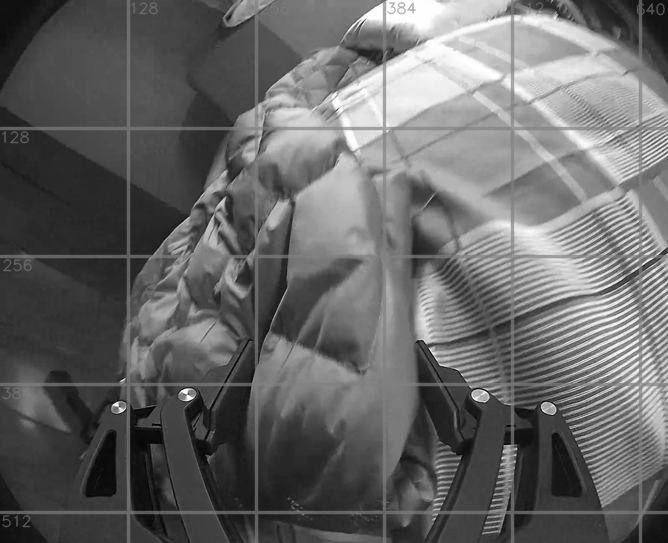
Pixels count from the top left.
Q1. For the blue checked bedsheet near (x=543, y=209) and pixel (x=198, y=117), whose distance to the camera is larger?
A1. Pixel (x=198, y=117)

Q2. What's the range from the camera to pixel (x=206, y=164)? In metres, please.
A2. 1.237 metres

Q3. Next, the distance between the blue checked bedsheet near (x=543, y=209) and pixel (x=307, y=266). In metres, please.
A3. 0.134 metres

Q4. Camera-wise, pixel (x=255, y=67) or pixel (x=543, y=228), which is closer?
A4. Pixel (x=543, y=228)

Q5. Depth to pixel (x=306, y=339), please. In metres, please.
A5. 0.098 metres

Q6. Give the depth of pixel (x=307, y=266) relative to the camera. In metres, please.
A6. 0.103 metres

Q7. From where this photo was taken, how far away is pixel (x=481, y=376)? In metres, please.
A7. 0.097 metres

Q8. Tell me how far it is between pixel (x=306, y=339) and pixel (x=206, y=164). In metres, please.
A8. 1.503 metres

